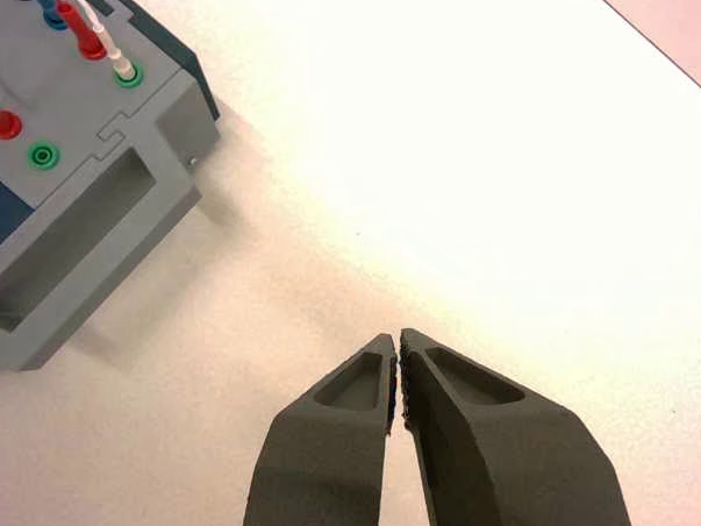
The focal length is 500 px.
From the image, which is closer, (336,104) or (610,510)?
(610,510)

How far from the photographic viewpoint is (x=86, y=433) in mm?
305

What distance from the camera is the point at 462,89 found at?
360 mm

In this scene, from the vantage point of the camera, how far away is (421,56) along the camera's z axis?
0.361 metres

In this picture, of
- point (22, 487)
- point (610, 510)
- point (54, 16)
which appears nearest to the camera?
point (610, 510)

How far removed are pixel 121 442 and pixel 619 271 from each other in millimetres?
352

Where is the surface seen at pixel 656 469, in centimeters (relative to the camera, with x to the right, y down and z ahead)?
(21.0, 14.2, 33.0)

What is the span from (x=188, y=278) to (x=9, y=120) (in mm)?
129

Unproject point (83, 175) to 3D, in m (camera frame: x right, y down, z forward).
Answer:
(-0.127, -0.042, 0.239)

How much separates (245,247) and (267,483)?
268mm

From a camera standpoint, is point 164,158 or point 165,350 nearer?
point 164,158

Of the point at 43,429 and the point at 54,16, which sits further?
the point at 43,429

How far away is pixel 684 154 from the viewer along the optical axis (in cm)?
36.8

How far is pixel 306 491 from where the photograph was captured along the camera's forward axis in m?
0.070

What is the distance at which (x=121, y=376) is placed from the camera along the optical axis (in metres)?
0.311

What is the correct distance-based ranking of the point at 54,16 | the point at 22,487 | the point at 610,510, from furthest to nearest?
the point at 22,487
the point at 54,16
the point at 610,510

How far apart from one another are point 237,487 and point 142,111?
224 millimetres

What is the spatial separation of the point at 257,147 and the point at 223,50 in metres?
0.075

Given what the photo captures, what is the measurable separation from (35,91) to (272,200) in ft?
0.468

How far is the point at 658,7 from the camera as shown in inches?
13.53

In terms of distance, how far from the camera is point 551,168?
35.7cm

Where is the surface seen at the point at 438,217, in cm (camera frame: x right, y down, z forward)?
(6.2, -3.2, 34.4)

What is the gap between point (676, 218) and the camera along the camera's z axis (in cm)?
36.0
